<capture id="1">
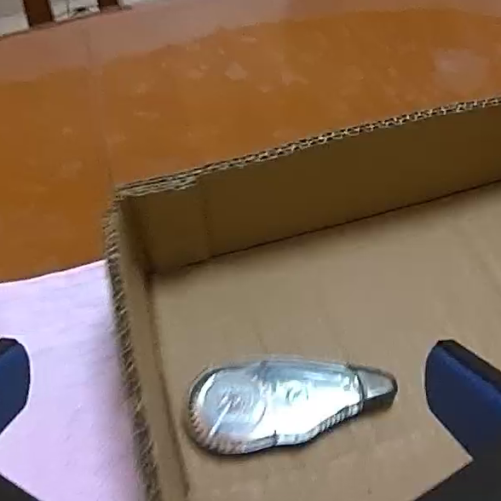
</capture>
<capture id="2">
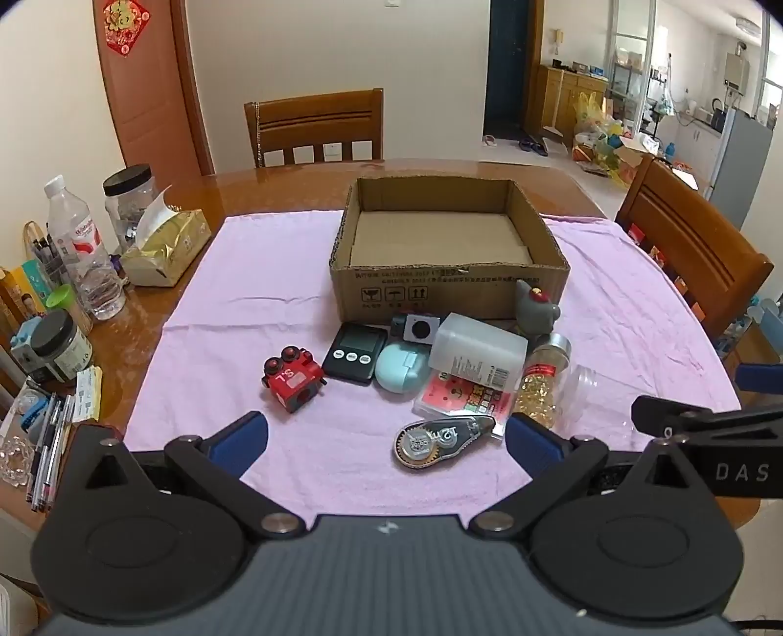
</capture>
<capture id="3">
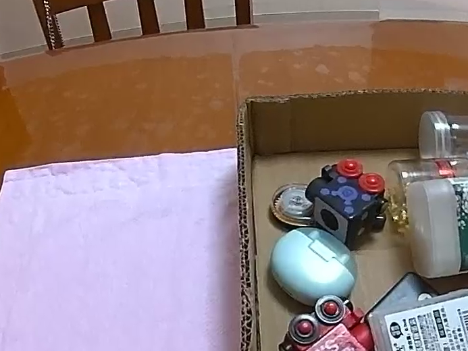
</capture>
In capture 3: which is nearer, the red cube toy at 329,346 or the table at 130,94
red cube toy
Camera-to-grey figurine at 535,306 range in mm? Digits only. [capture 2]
333
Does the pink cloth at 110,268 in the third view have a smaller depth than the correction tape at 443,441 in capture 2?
nope
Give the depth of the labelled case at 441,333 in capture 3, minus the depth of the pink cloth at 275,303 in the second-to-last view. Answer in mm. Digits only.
-147
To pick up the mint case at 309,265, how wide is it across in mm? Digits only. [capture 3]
60
